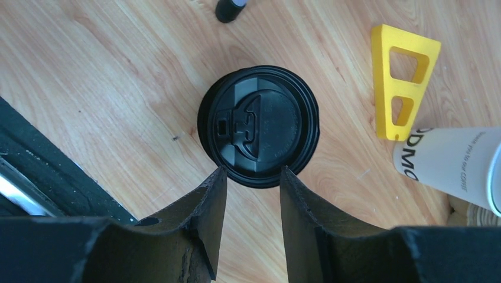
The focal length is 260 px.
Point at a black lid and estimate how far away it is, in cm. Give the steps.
Pixel: (260, 130)
Edges: (218, 164), (304, 82)
Apparent size = sqrt((304 - 218)^2 + (164 - 82)^2) = 119 px
Real size ≈ 9.2 cm
Depth = focal length * real size / apparent size = 260 * 9.2 / 119 = 20.1 cm
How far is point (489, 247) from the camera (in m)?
0.032
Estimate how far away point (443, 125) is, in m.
0.350
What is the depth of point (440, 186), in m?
0.273
